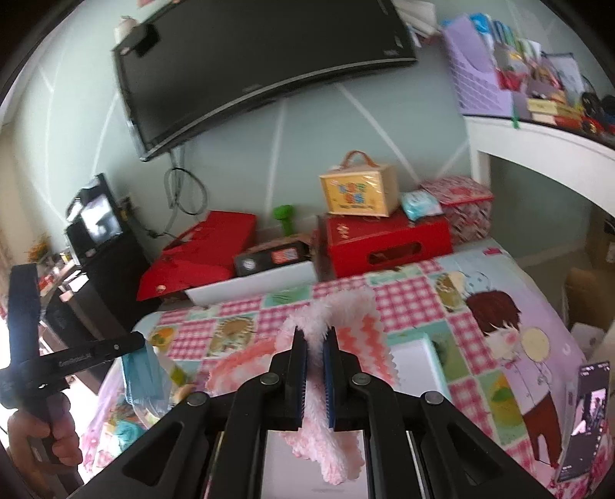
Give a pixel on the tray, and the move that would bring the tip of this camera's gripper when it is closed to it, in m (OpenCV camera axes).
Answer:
(415,365), offset (0.154, 0.105, 0.180)

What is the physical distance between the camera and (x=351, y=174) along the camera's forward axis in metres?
0.61

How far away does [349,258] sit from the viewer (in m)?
0.60

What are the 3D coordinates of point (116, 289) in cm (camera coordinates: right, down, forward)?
(-77.2, 7.6, 69.6)

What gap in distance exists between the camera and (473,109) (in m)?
0.46

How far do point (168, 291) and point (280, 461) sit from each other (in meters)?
0.67

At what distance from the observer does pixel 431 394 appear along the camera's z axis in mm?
63

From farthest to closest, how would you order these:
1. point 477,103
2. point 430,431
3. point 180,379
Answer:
point 477,103, point 180,379, point 430,431

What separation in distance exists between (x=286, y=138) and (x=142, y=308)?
0.87 m

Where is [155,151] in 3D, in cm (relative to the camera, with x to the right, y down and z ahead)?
(-50.9, -39.1, 57.2)

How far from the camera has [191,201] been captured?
2.701ft

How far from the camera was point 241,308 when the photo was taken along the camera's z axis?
0.56 m

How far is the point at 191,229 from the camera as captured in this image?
773 millimetres

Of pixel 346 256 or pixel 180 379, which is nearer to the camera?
pixel 180 379

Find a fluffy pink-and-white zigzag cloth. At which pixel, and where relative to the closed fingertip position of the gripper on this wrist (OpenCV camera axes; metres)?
(334, 445), offset (0.010, 0.050, -0.036)

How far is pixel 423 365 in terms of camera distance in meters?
0.30

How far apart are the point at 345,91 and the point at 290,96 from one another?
0.578 ft

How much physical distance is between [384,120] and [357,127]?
3.83 inches

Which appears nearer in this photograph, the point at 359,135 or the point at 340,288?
the point at 340,288

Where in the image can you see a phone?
(584, 415)
